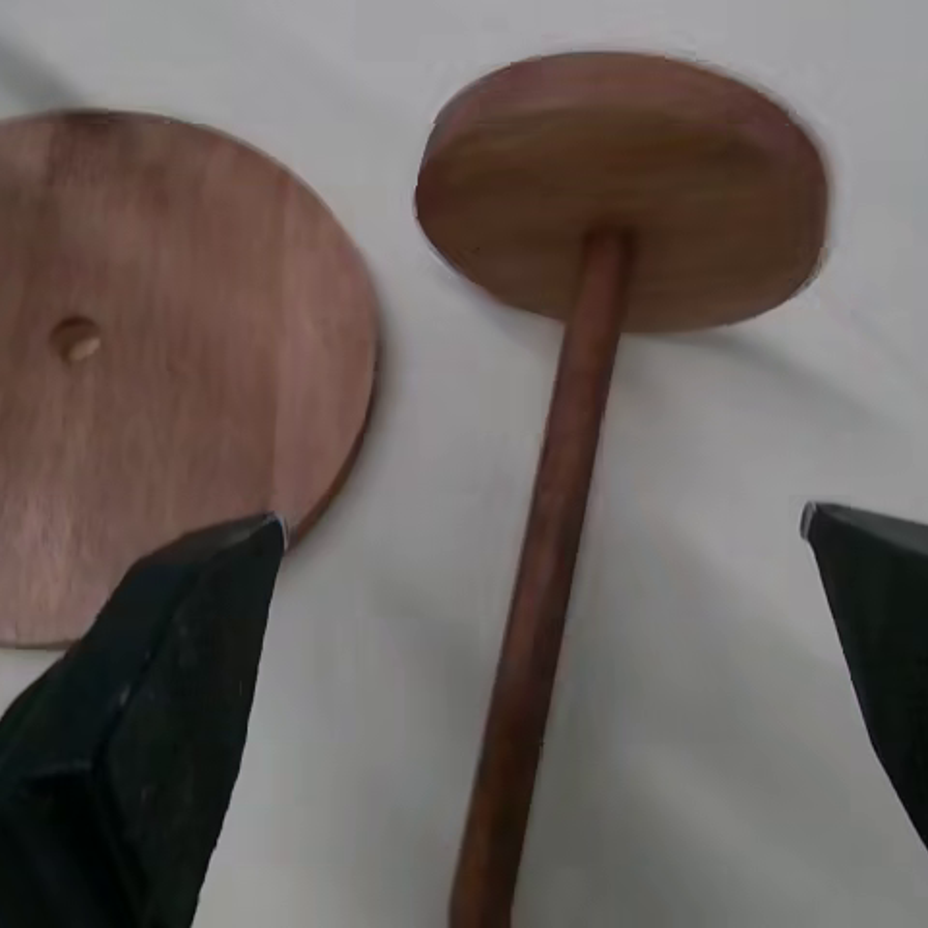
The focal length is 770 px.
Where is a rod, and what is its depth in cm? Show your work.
Position in the image: (546, 561)
Endpoints: (516, 576), (572, 586)
Span in the image = √((572 − 516)² + (586 − 576)²) = 57 px
True span ≈ 1.1 cm
Depth = focal length × true span / span in the image = 770 × 1.1 / 57 = 14.9 cm
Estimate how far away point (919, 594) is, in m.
0.075
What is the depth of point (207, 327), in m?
0.201
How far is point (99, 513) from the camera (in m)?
0.179
